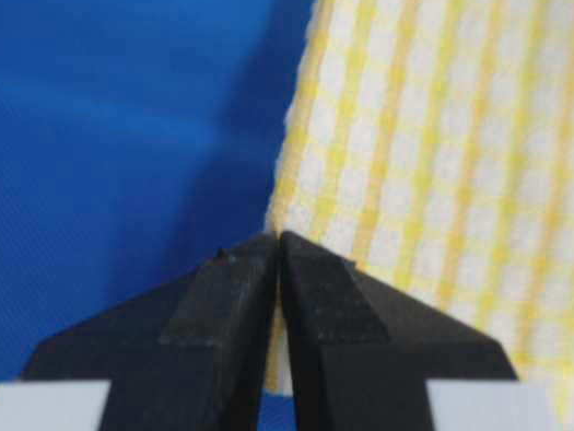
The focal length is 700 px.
What's the camera depth reading for the spot at 197,182? Roughly is fine. Answer in a sentence.
Answer: From the lens, the spot at 197,182 is about 0.20 metres away.
How distant is the spot at 500,14 from the spot at 482,114? Roughly is fine. Reply in plain English.
Answer: Straight-line distance, the spot at 482,114 to the spot at 500,14: 0.03 metres.
Distance between the spot at 517,1 and the spot at 506,205 please
Roughly is fine. Answer in a sentence.
Answer: The straight-line distance between the spot at 517,1 and the spot at 506,205 is 0.06 metres.
